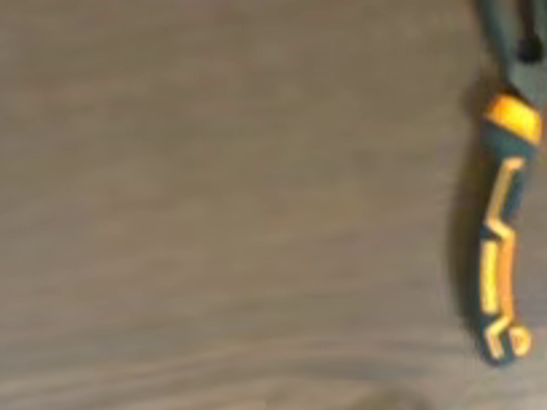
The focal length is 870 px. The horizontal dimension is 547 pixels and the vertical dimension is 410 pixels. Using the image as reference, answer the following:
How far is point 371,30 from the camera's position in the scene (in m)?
0.346

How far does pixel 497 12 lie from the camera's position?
1.101ft

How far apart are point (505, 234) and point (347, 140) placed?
0.243 feet

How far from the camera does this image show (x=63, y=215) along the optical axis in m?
0.372

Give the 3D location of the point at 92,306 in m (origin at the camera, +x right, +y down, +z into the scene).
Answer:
(-0.072, 0.042, 0.372)

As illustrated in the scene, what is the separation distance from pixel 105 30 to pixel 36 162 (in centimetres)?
6.0

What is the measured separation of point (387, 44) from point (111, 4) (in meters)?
0.110

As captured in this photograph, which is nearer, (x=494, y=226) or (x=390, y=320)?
(x=494, y=226)

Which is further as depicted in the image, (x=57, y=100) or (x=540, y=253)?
(x=57, y=100)

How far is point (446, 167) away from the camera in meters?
0.343

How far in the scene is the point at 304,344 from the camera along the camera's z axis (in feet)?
1.173

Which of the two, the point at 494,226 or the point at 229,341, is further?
the point at 229,341

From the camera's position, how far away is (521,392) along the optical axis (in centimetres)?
34.3

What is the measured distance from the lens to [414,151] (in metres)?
0.345

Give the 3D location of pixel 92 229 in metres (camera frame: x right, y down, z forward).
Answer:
(-0.071, 0.010, 0.370)

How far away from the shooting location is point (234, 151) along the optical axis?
1.175 feet

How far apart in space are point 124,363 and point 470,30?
195 millimetres

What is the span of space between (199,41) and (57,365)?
0.476 ft

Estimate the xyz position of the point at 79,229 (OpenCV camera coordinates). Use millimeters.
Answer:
(-76, 10, 371)

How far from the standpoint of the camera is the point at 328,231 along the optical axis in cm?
35.3
